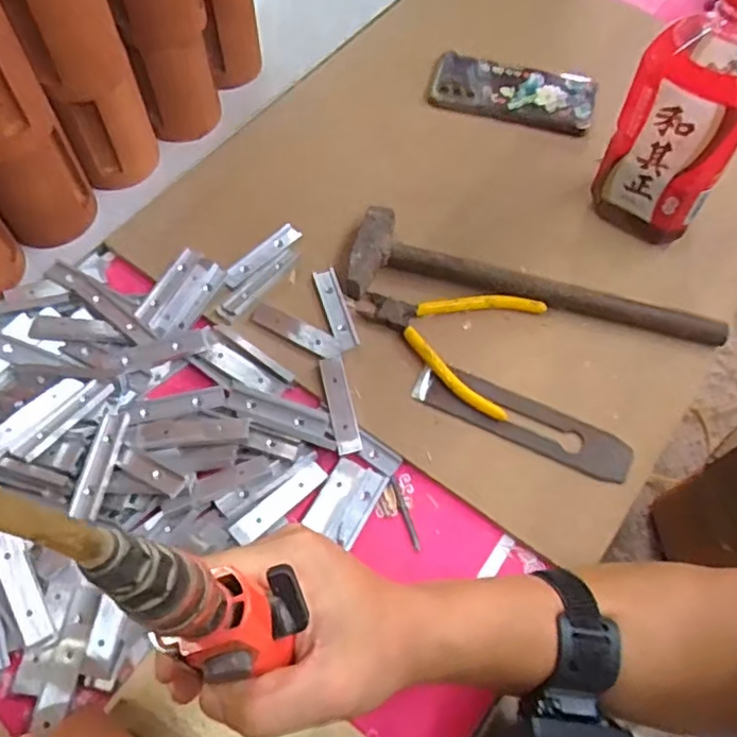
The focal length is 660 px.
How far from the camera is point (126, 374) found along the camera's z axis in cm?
51.9

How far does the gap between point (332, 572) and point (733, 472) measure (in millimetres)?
788

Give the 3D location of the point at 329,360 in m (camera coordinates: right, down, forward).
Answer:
(-0.030, -0.006, 0.522)

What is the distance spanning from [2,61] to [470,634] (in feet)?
1.498

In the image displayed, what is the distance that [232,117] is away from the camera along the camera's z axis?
2.118 ft

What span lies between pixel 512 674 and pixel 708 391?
1030 mm

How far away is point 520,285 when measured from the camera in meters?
0.543

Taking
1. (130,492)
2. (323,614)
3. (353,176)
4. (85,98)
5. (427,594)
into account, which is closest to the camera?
(323,614)

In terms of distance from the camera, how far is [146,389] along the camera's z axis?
0.521 meters

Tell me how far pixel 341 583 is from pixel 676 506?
2.946 feet

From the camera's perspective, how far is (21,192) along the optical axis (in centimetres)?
51.4

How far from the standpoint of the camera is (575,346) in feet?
1.747

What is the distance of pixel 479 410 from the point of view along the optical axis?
0.503 meters

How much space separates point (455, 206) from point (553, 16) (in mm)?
283

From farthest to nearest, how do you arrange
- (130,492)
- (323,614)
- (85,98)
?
(85,98), (130,492), (323,614)

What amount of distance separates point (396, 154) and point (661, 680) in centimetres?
47.7

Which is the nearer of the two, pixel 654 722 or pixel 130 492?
pixel 654 722

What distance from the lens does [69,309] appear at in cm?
54.5

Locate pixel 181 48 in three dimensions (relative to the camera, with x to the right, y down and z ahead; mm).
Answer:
(-155, -266, 558)

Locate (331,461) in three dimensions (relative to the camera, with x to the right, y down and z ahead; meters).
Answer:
(-0.027, 0.069, 0.493)

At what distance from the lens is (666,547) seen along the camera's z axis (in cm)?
110.1

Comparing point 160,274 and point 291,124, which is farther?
point 291,124

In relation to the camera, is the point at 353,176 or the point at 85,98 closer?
the point at 85,98
